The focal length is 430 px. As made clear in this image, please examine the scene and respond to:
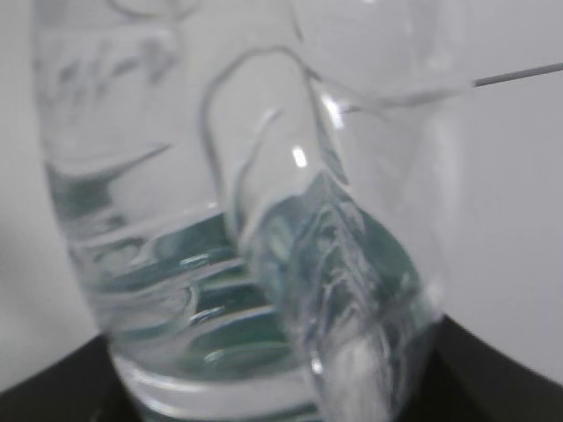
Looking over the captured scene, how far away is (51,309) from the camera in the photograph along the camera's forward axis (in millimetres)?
213

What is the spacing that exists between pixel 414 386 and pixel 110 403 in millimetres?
52

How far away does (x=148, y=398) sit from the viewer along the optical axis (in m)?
0.079

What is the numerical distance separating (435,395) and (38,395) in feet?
0.197

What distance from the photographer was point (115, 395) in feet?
0.211

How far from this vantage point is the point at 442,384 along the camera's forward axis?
0.066 metres

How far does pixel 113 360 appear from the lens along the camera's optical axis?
2.91 inches

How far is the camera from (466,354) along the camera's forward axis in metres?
0.074

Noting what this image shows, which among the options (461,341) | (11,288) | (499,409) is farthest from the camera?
(11,288)

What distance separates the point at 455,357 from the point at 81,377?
0.200 ft

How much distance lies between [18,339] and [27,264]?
0.111 ft

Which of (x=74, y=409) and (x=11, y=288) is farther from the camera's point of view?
(x=11, y=288)

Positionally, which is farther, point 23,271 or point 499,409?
point 23,271

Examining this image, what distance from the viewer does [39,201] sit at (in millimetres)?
219

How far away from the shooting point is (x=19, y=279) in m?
0.199

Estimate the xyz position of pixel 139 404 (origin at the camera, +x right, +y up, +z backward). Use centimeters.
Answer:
(-2.5, -3.6, -7.5)

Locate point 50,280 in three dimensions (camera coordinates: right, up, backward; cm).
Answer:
(-11.5, -4.2, -21.5)
